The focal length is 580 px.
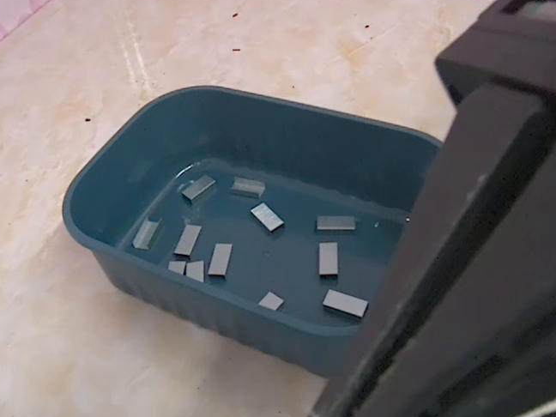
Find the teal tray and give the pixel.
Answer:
(216, 319)

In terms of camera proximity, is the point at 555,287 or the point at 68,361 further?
the point at 68,361

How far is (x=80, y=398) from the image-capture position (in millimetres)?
351

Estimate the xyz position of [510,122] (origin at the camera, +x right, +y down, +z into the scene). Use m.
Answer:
(0.039, -0.013, 0.102)

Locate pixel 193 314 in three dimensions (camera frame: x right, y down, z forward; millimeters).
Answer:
(-55, 64, 359)

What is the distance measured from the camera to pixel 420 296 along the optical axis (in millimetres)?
103

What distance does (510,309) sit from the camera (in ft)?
0.274

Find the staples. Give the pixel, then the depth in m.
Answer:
(268, 216), 0.430 m

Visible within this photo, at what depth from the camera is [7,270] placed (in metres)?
0.434

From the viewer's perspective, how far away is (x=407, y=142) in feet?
1.272

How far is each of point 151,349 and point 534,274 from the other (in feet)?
1.054

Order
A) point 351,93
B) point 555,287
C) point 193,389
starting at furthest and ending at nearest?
1. point 351,93
2. point 193,389
3. point 555,287

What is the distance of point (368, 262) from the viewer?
0.395 meters

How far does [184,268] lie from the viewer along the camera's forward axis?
0.406 metres

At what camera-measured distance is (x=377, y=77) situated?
54.9cm

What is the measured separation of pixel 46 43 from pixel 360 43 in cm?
36.0

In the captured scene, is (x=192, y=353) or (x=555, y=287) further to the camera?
(x=192, y=353)

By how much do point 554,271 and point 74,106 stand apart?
1.845ft

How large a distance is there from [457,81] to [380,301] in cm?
4.8
